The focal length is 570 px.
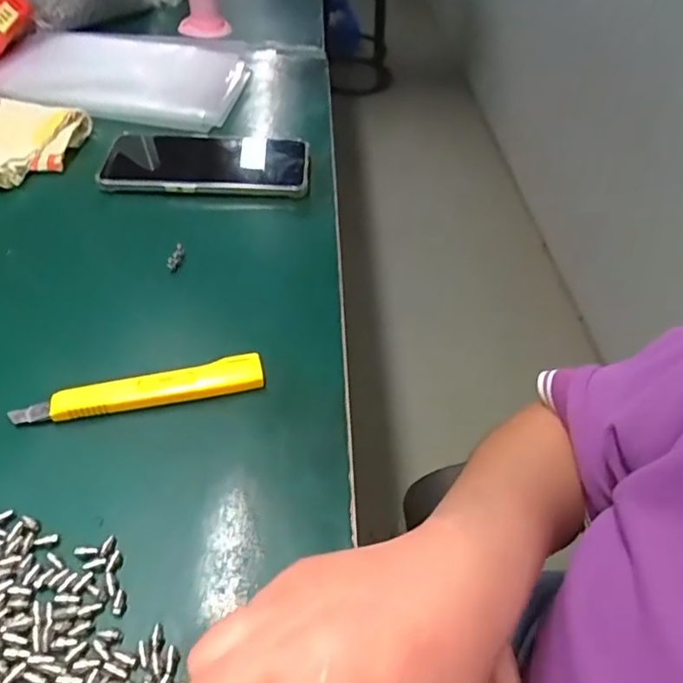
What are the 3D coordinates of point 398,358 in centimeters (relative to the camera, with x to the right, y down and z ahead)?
(18.5, 5.5, 186.8)

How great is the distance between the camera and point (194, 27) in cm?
71.3

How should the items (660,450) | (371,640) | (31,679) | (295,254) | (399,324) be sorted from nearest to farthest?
(371,640)
(31,679)
(660,450)
(295,254)
(399,324)

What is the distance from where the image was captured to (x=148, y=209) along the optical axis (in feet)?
1.541

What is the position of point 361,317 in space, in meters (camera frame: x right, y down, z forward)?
(0.060, -0.073, 1.759)

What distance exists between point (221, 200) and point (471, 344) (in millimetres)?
1567

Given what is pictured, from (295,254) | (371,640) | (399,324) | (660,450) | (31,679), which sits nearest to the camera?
(371,640)

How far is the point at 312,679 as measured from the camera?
17.9 cm

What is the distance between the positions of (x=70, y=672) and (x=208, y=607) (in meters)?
0.056

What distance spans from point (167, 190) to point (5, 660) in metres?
0.340

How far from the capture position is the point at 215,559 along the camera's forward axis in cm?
26.3

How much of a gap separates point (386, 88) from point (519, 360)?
136.7cm

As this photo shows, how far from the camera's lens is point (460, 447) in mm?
1962

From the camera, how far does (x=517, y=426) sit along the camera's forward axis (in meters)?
0.353

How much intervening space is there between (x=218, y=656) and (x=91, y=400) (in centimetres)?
16.6

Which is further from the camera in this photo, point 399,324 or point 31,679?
point 399,324

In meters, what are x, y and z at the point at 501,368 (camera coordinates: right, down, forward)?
(0.537, 0.092, 1.924)

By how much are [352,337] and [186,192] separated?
4.281 ft

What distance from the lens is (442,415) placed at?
1958 millimetres

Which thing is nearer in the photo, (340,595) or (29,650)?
(340,595)

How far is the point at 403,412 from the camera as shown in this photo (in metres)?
1.909

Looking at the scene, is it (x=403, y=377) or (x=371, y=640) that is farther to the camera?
(x=403, y=377)

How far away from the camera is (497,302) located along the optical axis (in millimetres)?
1845
